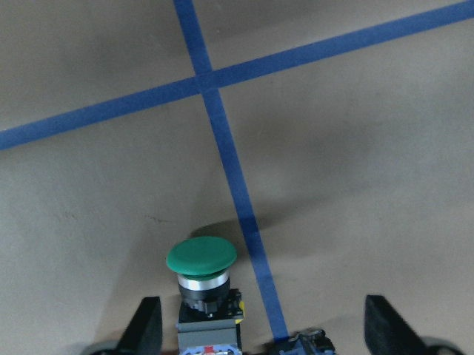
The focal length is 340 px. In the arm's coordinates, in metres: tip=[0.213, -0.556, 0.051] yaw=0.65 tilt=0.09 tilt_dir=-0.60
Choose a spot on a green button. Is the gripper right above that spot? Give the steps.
Green button: pixel (200, 258)
Where the gripper would land: (256, 254)
Offset right in the image: about -0.033 m
Offset up in the image: about 0.010 m
Image right, in the arm's axes = (cos(yaw), sin(yaw)) = (cos(0.65), sin(0.65)) = (0.796, 0.605)
Image up, in the arm's axes = (-sin(yaw), cos(yaw)) = (-0.605, 0.796)
Move = offset right * image right + offset up * image up = -0.033 * (0.796, 0.605) + 0.010 * (-0.605, 0.796) = (-0.032, -0.012) m
Goal = tip + move = (0.213, -0.556) + (-0.032, -0.012) = (0.181, -0.568) m
Distance to move = sqrt((-0.032)^2 + (-0.012)^2) = 0.034 m
Lined up (within 0.02 m)? 0.034 >= 0.02, so no
